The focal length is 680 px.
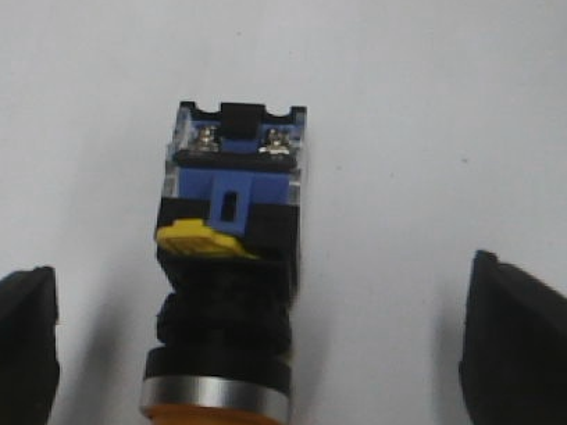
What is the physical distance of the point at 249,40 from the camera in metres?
0.20

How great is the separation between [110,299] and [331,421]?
2.39 inches

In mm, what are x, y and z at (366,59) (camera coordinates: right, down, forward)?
(24, -45, 198)

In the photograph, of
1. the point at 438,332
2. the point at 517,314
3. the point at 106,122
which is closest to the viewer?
the point at 517,314

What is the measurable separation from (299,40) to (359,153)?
0.137ft

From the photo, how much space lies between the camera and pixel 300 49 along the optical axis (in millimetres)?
200

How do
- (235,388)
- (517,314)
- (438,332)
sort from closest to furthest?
(517,314)
(235,388)
(438,332)

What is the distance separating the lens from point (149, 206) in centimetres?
18.1

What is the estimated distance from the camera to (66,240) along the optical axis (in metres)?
0.18

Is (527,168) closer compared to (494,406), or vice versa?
(494,406)

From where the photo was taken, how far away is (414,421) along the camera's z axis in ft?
0.52

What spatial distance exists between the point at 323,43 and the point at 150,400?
116mm

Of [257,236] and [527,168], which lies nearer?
[257,236]

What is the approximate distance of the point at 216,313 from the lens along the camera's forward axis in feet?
0.44

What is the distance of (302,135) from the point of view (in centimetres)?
15.1

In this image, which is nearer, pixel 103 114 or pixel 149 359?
pixel 149 359

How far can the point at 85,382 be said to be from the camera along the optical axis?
16.4 centimetres

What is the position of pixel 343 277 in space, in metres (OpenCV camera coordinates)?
(0.015, 0.016, 0.172)

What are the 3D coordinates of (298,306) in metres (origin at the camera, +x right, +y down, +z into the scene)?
(0.003, 0.023, 0.169)

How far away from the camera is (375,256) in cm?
17.4

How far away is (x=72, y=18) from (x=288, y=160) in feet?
0.35

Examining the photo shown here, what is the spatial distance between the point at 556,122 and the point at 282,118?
0.267 feet

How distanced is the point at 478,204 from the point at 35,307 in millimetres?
116
